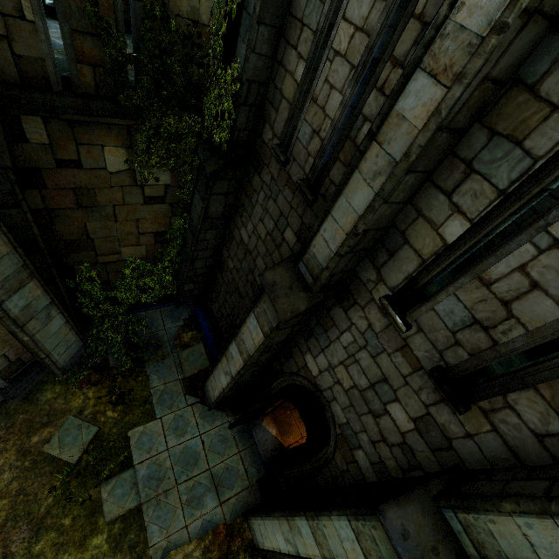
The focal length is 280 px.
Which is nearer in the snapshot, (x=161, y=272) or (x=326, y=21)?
(x=326, y=21)

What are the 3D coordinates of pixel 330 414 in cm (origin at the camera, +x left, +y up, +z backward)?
(-86, -227, -470)

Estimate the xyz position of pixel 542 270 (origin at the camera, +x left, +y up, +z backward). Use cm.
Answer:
(-206, 7, -218)

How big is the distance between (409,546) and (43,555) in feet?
23.3

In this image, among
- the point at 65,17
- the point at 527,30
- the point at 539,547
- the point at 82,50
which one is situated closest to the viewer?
the point at 527,30

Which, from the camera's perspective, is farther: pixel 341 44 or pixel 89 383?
pixel 89 383

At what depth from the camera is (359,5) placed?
3.08 m

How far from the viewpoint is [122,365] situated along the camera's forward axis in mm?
7754

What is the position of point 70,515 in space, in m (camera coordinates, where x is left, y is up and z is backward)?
(4.44, -5.02, -5.94)

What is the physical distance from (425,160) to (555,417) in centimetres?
240

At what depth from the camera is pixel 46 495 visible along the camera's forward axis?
6.02 meters

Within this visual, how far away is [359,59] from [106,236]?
6.33 m

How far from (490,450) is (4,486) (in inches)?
352

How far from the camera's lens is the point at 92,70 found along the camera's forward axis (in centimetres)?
442

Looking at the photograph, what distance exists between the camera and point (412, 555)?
279cm

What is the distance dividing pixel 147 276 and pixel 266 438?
5596 mm

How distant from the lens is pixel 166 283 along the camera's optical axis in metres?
8.49

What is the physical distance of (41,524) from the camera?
5.75 m

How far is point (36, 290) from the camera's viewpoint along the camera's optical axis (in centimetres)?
546

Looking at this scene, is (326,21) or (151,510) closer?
(326,21)

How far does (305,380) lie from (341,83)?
4621 mm

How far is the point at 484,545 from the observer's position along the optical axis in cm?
252

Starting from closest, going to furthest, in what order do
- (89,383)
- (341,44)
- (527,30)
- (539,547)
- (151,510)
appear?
(527,30) < (539,547) < (341,44) < (151,510) < (89,383)
